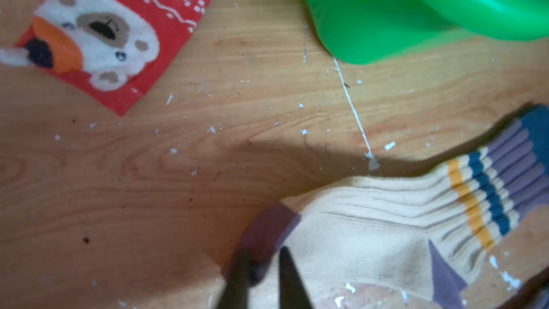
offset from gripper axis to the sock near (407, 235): right by 10 cm, down by 3 cm
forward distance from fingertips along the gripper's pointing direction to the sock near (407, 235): 4 cm
